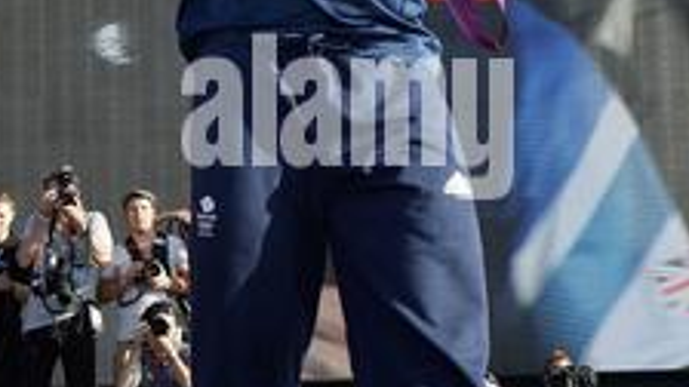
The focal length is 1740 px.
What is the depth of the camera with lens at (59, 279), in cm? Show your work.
Endpoints: (58, 254), (57, 315)
Actual size ≈ 24.9 cm
Size in the image = √((58 − 57)² + (315 − 254)²) = 61 px
Distance from the camera = focal length × actual size ÷ size in the image = 1740 × 24.9 ÷ 61 = 710.3 cm
